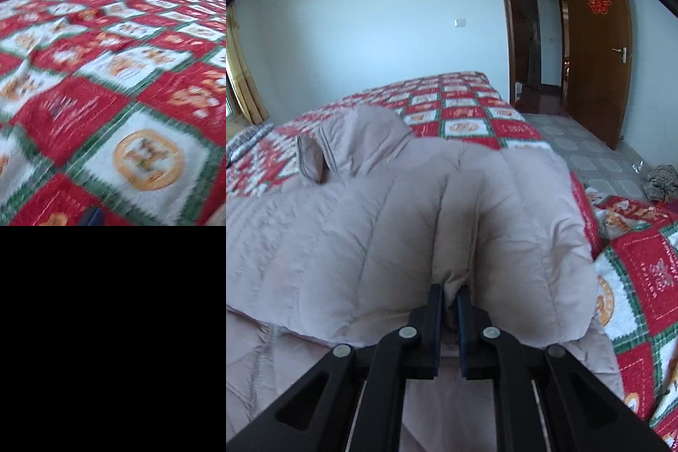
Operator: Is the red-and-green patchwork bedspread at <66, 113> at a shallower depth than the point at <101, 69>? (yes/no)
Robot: yes
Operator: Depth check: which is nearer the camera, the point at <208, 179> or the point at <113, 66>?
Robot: point at <208, 179>
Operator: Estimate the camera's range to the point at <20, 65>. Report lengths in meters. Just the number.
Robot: 0.266
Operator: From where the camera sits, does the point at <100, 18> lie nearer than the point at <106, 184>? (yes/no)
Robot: no
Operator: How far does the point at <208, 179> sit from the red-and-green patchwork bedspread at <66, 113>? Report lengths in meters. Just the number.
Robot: 0.124
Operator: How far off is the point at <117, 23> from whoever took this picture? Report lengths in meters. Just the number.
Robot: 0.424
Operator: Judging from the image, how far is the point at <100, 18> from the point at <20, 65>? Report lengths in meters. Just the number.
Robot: 0.236
